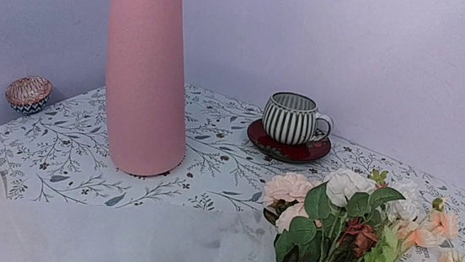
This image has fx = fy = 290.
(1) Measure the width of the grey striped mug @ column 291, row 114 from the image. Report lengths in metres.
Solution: About 0.120 metres.
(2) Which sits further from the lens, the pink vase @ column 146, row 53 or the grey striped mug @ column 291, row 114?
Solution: It would be the grey striped mug.
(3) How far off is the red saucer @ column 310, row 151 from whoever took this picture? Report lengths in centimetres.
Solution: Depth: 50.0 centimetres.
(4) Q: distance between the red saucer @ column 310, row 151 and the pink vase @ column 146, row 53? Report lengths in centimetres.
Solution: That's roughly 32.3 centimetres.
